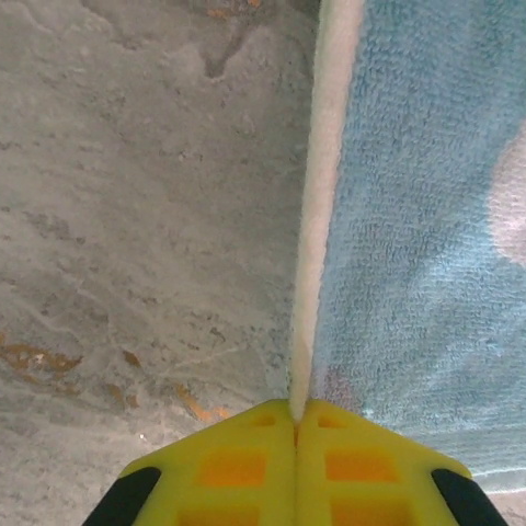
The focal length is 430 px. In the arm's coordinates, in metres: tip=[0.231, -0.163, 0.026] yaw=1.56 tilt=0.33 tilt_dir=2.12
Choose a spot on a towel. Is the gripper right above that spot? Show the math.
Towel: at (465, 306)
Spot straight below the gripper: (278, 388)
Offset right in the image ≈ 0.047 m
Offset up in the image ≈ 0.020 m
Image right, in the arm's axes = (cos(yaw), sin(yaw)) = (cos(1.56), sin(1.56)) = (0.011, 1.000)
Image up, in the arm's axes = (-sin(yaw), cos(yaw)) = (-1.000, 0.011)
Move = offset right * image right + offset up * image up = 0.047 * (0.011, 1.000) + 0.020 * (-1.000, 0.011) = (-0.019, 0.047) m
New position = tip + move = (0.231, -0.163) + (-0.019, 0.047) = (0.212, -0.116) m
Length of the move = sqrt((-0.019)^2 + 0.047^2) = 0.051 m
Lined up (within 0.02 m)? 0.051 >= 0.02, so no
